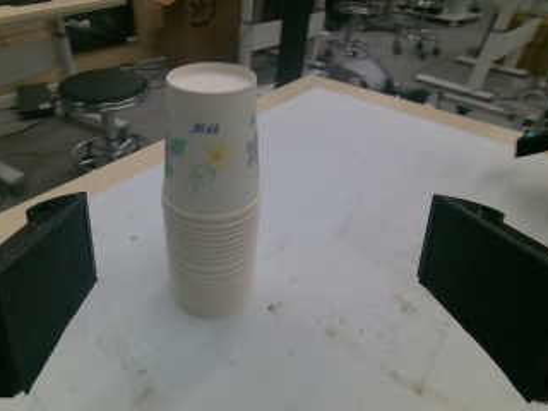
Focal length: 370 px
need width of the cups -> ~64 millimeters.
What's the distance to the cups from the camera position? -> ~233 millimeters.
how long is the cups actually, not in the image -> ~194 millimeters.
